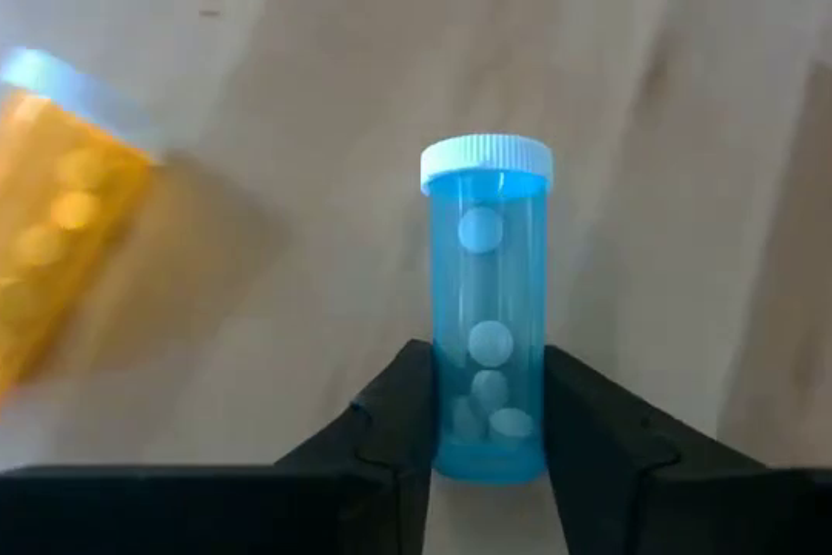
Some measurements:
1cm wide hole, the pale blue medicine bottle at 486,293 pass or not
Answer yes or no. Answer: No.
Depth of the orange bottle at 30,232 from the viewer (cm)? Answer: 9.1cm.
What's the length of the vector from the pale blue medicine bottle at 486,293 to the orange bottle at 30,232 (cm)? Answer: 8.5cm.
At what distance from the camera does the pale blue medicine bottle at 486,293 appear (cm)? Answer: 8.9cm.
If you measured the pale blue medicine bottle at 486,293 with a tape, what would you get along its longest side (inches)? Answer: 2.4in.
